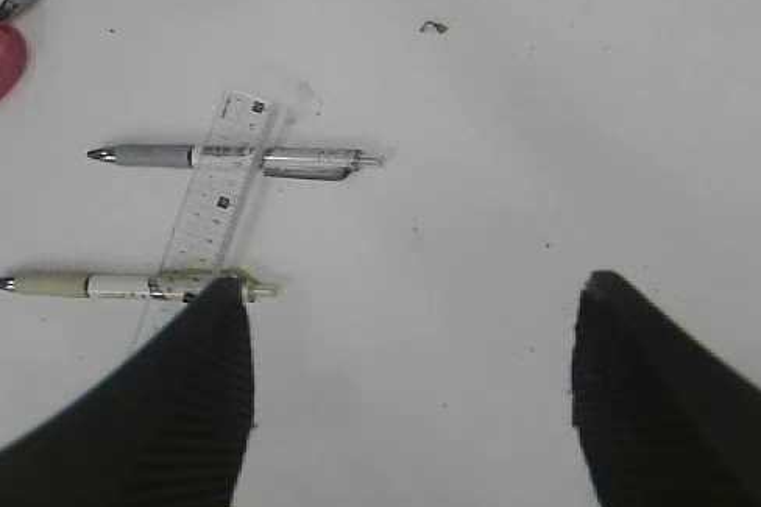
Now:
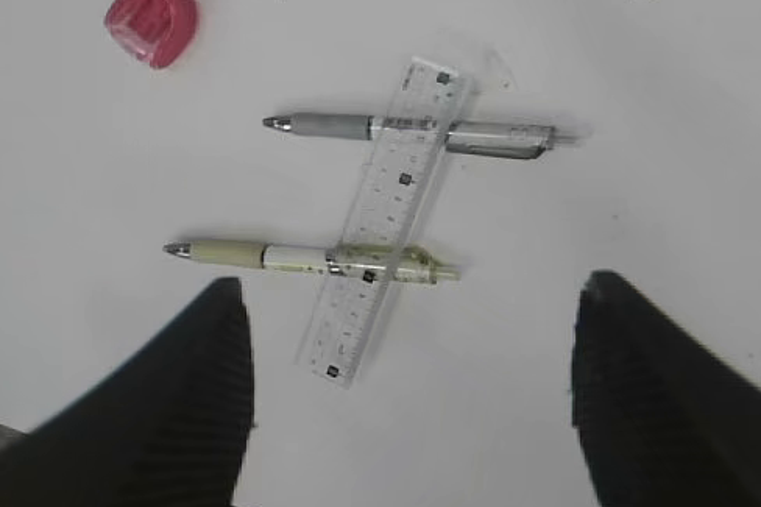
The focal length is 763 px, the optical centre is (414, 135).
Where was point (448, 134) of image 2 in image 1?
[263, 159]
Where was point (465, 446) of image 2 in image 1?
[284, 461]
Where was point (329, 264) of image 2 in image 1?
[151, 289]
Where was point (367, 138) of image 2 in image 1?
[188, 166]
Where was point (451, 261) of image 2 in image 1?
[269, 279]
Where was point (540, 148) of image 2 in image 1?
[347, 170]
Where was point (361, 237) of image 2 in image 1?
[181, 261]
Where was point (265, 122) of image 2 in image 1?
[90, 154]
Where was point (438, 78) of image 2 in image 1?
[254, 107]
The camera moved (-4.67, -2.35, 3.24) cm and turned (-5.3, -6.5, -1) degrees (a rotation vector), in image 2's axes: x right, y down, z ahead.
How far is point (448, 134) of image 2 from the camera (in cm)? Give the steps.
Same point in image 1: (263, 159)
Lens distortion: small
With the camera's turn undone = (263, 159) rotated by (5.3, 6.5, 1) degrees = (351, 87)
Shift in x = 351 − 448 = -97 px
Pixels from centre = 351 − 414 = -63 px
Depth = (focal length × move right − pixels from centre × move ahead) / shift = (763 × (-4.67) − (-63) × 3.24) / (-97) = (-3563.21 − (-204.12)) / (-97) = -3359.09 / (-97) = 34.6 cm
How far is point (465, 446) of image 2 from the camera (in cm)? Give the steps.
Same point in image 1: (284, 461)
Lens distortion: small
With the camera's turn undone = (284, 461) rotated by (5.3, 6.5, 1) degrees = (370, 375)
Shift in x = 370 − 465 = -95 px
Pixels from centre = 370 − 414 = -44 px
Depth = (focal length × move right − pixels from centre × move ahead) / shift = (763 × (-4.67) − (-44) × 3.24) / (-95) = (-3563.21 − (-142.56)) / (-95) = -3420.65 / (-95) = 36.0 cm
